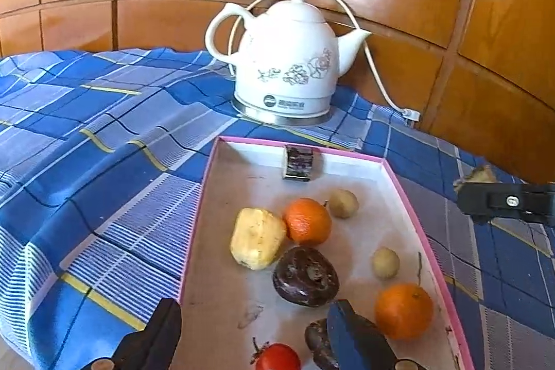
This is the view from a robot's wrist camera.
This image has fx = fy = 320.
Q1. To put the cherry tomato @ <277, 366> at the yellow chunk, which way in the frame must it move? Answer with up or down.
Options: up | down
A1. up

Q2. i want the cherry tomato @ <277, 366> where the orange @ <307, 221> is. how far left/right, up/down and forward/back in camera terms?
Options: left: 0.027 metres, down: 0.078 metres, forward: 0.075 metres | right: 0.027 metres, up: 0.078 metres, forward: 0.075 metres | right: 0.027 metres, down: 0.078 metres, forward: 0.075 metres | left: 0.027 metres, up: 0.078 metres, forward: 0.075 metres
A2. right: 0.027 metres, up: 0.078 metres, forward: 0.075 metres

Q3. The yellow chunk wider than 0.047 metres?
Options: Yes | No
A3. No

Q4. Okay, so there's the white floral kettle. Is the orange @ <307, 221> farther from the camera than that, or closer?
Options: closer | farther
A4. closer

Q5. In the camera image, is the white floral kettle up or down from the cherry tomato @ <277, 366>?
Options: down | up
A5. up

